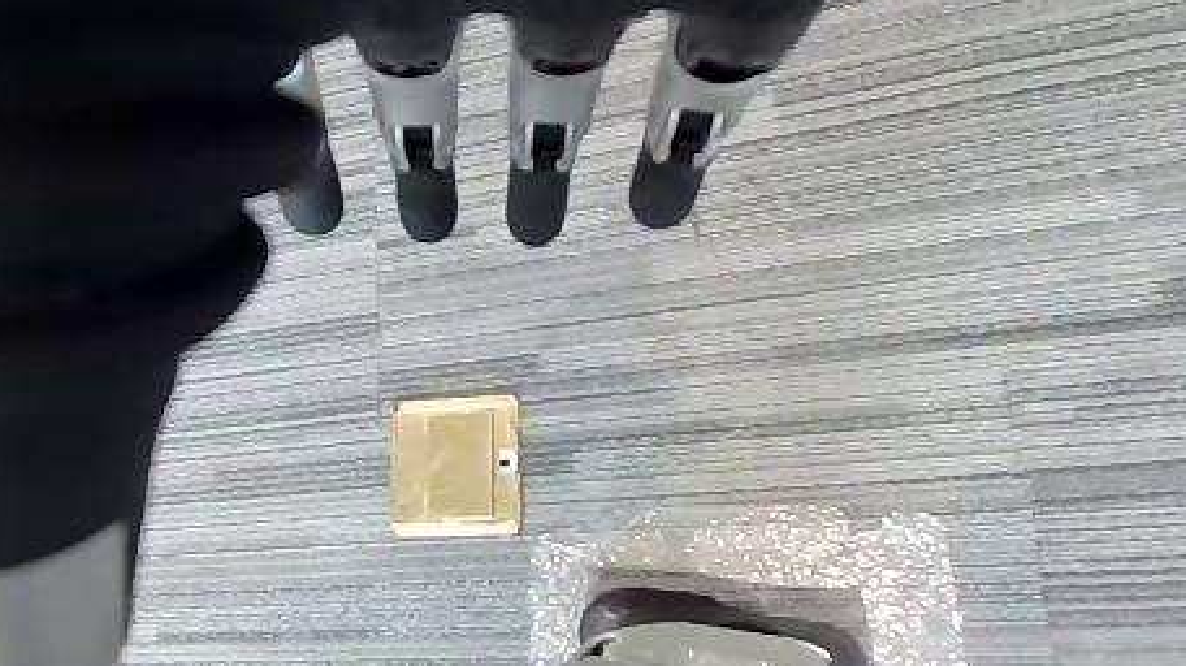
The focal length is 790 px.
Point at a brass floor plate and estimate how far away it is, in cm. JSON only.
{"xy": [459, 466], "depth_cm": 64.6}
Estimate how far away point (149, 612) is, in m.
0.694
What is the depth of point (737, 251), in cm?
64.2
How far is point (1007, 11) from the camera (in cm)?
63.9
